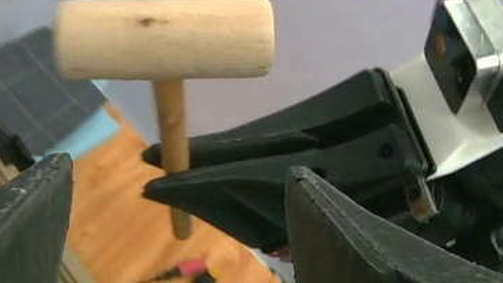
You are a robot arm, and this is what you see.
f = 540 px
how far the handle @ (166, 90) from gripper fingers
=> I estimate 6.0 cm.
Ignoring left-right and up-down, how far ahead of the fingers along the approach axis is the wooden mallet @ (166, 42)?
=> 4.8 cm ahead.
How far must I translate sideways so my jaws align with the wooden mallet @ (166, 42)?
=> Around 0.4 cm to the left.
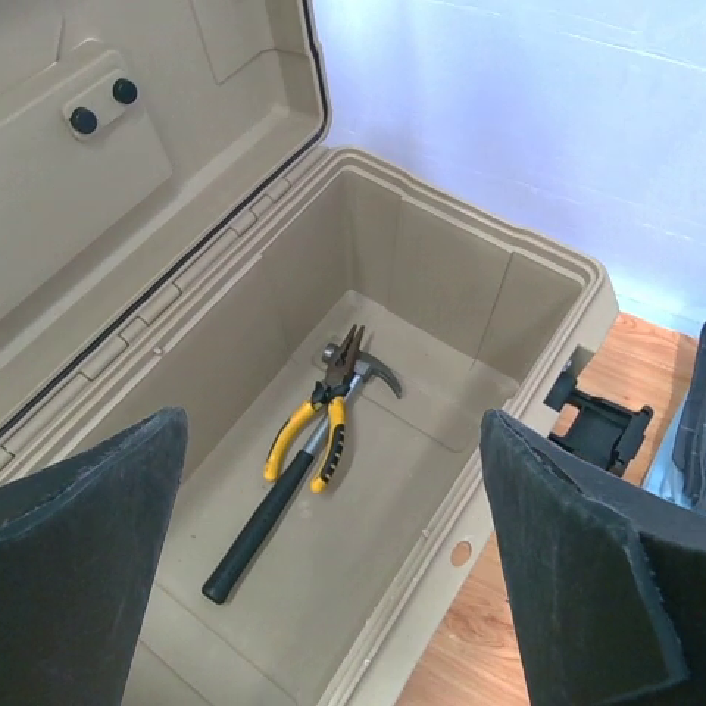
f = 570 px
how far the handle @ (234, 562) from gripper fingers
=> I estimate 33.5 cm.
